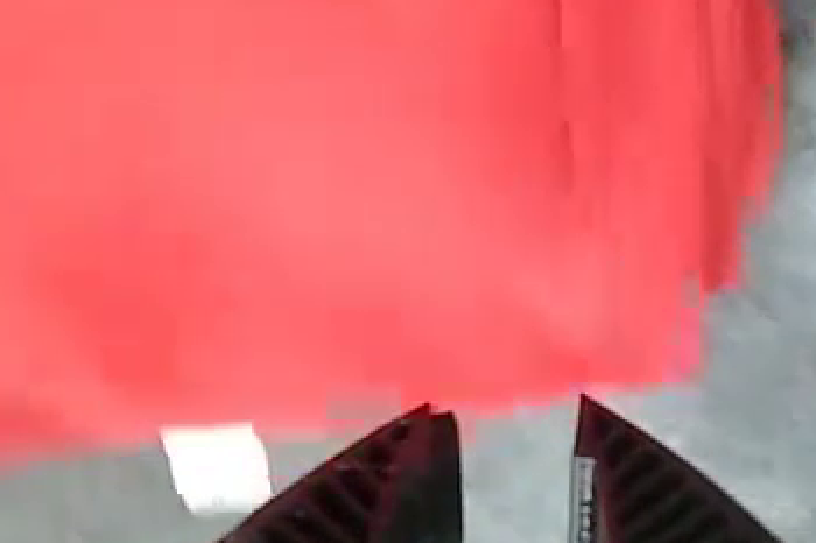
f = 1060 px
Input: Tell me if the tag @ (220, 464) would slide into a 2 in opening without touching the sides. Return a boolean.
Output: true
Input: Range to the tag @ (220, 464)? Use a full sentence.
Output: The camera sees the tag @ (220, 464) at a depth of 7.9 in.
